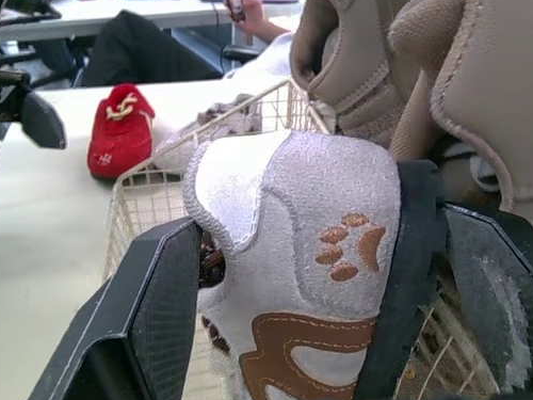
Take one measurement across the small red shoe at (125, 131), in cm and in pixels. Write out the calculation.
True span ~ 6.9 cm
Opposite edges: (93, 130), (151, 133)
Span in pixels = sqrt((151 - 93)**2 + (133 - 130)**2) = 58 px
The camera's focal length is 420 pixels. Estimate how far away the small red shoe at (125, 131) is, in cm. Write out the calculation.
Distance = focal length * true span / span in pixels = 420 * 6.9 / 58 = 50.0 cm
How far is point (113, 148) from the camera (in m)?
0.484
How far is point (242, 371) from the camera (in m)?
0.116
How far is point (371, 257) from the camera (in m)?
0.094
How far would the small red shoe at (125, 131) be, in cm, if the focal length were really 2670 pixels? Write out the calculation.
Distance = focal length * true span / span in pixels = 2670 * 6.9 / 58 = 317.6 cm
